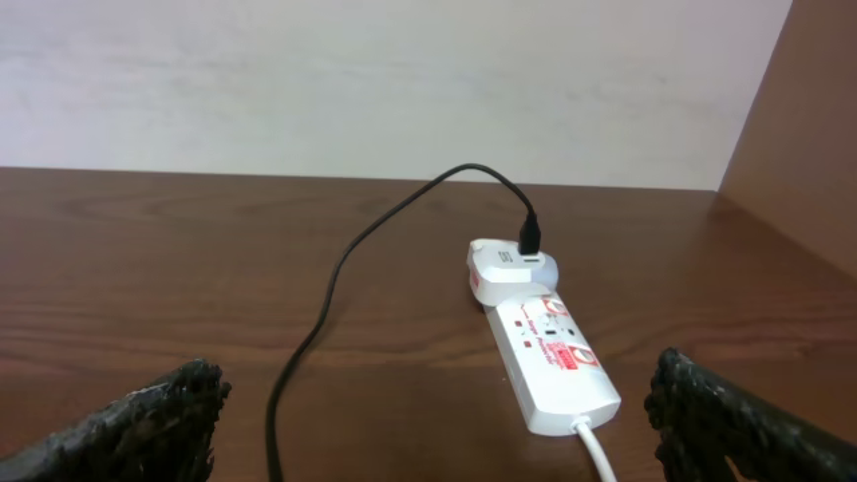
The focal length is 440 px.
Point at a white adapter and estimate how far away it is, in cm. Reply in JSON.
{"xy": [567, 394], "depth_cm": 27.8}
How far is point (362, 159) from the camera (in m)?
0.612
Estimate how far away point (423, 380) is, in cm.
31.1
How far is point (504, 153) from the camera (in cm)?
63.0
